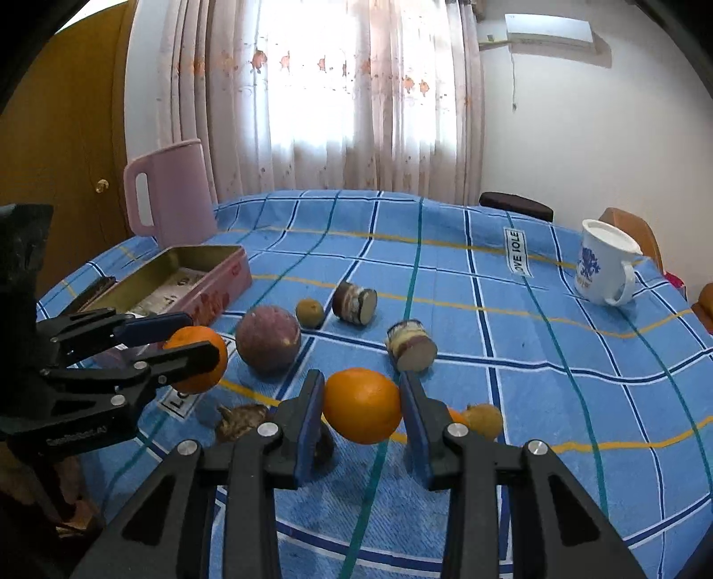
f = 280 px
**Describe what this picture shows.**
Black robot grippers reach over a table with a blue plaid cloth, where fruit and vegetable pieces, a pink jug, a rectangular container and a white mug sit in front of a curtained window.

**When you look at this picture and think about how far things are from the camera, which would you say is nearer, the pink jug at <172, 192> or the small brown fruit at <310, 312>?**
The small brown fruit

**Which is nearer in depth, the yellowish fruit at <484, 419> or the point at <353, 268>?**
The yellowish fruit at <484, 419>

**Tell me if the point at <442, 87> is beyond 100 inches from the camera. Reply YES or NO.**
NO

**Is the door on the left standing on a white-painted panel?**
No, the door on the left is brown.

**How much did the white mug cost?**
I can't tell the mug's price from the photo.

